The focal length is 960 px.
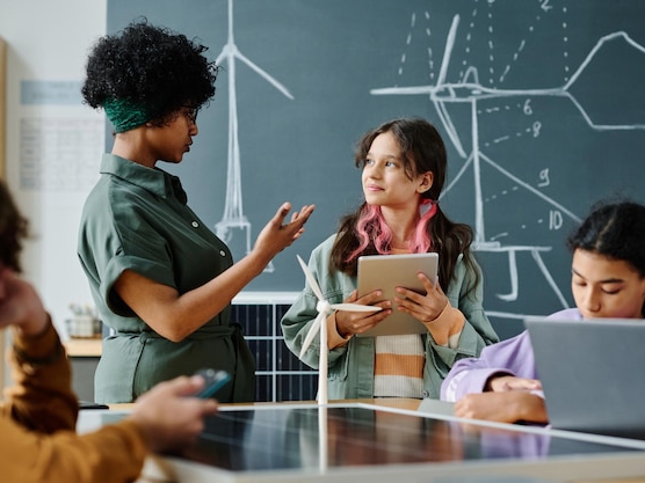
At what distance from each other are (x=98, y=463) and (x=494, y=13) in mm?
3170

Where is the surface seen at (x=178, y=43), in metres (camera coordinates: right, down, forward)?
(-0.33, -0.46, 2.21)

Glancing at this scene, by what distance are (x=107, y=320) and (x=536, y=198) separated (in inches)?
83.9

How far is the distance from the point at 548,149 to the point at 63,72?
236 centimetres

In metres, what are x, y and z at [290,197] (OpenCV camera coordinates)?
(-0.12, -0.17, 3.68)

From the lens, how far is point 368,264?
7.11 ft

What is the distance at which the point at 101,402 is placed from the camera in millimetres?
2055

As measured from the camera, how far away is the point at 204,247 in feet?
6.85

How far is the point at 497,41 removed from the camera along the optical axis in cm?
378

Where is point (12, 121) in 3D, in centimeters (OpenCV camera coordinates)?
(-150, -58, 468)

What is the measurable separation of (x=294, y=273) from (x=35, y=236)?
2.54 meters

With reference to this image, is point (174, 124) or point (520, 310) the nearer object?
point (174, 124)

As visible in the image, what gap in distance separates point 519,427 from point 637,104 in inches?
108

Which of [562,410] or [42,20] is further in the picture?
[42,20]

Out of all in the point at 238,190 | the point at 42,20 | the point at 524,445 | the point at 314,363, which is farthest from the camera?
the point at 42,20

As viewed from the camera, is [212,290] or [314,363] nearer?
[212,290]

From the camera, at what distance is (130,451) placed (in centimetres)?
99

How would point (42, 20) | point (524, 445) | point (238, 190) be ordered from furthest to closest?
point (42, 20)
point (238, 190)
point (524, 445)

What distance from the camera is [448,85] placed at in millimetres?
3758

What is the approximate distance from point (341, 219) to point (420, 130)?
1.09 ft

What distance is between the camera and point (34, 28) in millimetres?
4676

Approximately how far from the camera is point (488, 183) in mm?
3732

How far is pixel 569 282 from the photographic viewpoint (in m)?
3.70
